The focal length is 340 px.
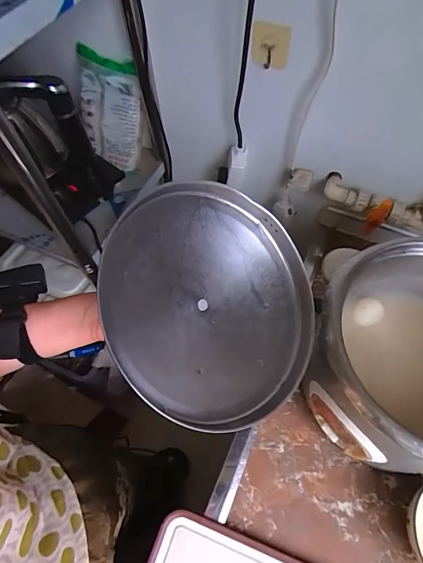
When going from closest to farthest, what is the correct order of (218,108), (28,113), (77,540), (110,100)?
(77,540) < (28,113) < (110,100) < (218,108)

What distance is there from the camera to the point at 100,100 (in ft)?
2.251

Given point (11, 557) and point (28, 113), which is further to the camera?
point (28, 113)

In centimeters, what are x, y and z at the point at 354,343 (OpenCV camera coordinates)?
(20.8, 9.0, 49.9)

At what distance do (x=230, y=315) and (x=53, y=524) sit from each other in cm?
27.4

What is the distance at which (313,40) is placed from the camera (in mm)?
795

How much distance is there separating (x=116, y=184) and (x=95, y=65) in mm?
214

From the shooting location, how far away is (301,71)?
927 mm

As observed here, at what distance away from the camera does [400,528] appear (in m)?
0.474

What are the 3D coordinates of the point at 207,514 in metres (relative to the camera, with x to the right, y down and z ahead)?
(-0.006, 0.333, 0.488)

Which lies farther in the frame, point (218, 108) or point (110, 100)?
point (218, 108)

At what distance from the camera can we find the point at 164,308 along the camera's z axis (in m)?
0.344

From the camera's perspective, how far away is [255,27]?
481mm

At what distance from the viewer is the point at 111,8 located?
1.955 ft

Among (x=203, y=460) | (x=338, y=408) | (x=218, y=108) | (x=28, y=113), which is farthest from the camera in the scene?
(x=203, y=460)

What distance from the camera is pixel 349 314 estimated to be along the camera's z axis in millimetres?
512

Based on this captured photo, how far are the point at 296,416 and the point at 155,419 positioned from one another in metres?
0.834

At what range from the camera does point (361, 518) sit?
0.483 metres

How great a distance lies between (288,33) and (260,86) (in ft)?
2.166

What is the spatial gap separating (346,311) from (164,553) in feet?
1.365

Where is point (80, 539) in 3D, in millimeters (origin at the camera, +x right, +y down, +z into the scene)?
(-138, 273, 362)

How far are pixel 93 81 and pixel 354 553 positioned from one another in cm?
88.8

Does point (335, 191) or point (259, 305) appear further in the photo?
point (335, 191)
